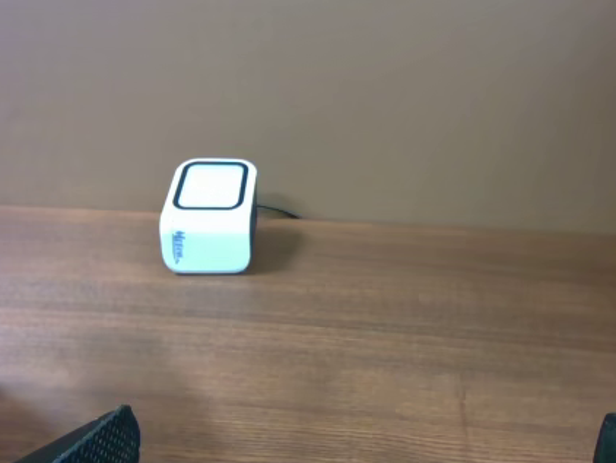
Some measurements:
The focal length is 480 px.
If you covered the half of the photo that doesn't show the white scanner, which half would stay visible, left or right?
left
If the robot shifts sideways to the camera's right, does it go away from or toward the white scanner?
away from
